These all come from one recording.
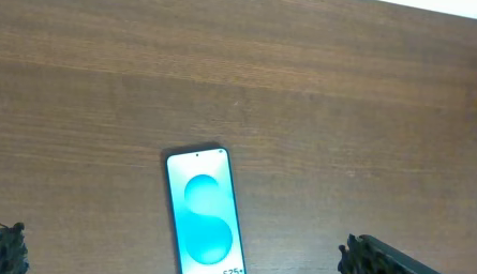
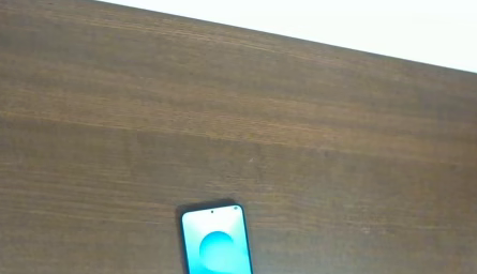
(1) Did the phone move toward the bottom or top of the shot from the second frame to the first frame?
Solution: top
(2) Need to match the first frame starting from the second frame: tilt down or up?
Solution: down
